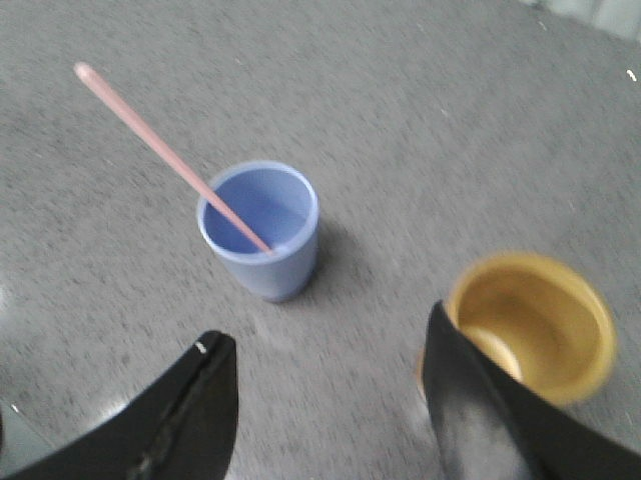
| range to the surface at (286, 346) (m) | 0.386 |
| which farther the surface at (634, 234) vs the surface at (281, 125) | surface at (281, 125) |
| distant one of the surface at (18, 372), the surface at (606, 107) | surface at (606, 107) |
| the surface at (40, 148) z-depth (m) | 0.496 |
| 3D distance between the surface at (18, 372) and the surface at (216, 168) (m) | 0.234 |
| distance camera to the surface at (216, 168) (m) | 0.474 |
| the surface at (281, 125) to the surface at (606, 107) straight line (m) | 0.321 |
